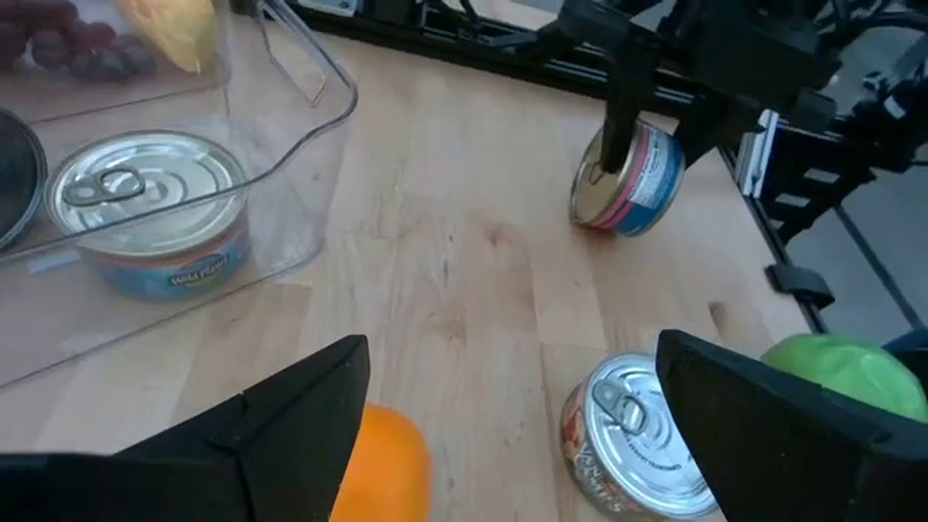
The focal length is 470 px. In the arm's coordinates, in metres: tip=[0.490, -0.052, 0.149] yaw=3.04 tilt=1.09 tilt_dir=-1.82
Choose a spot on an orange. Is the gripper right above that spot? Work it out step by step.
Orange: at (387, 467)
Spot straight below the gripper: (430, 474)
Error right in the image ≈ -0.018 m
Error up in the image ≈ -0.003 m
Image right, in the arm's axes = (cos(yaw), sin(yaw)) = (cos(3.04), sin(3.04)) = (-0.995, 0.101)
Image up, in the arm's axes = (-sin(yaw), cos(yaw)) = (-0.101, -0.995)
Move = error right × image right + error up × image up = -0.018 × (-0.995, 0.101) + (-0.003) × (-0.101, -0.995) = (0.018, 0.001) m
New position = tip + move = (0.490, -0.052) + (0.018, 0.001) = (0.508, -0.051) m
Distance to move = √(0.018² + 0.001²) = 0.018 m
Lined up (within 0.02 m)? 0.018 < 0.02, so yes
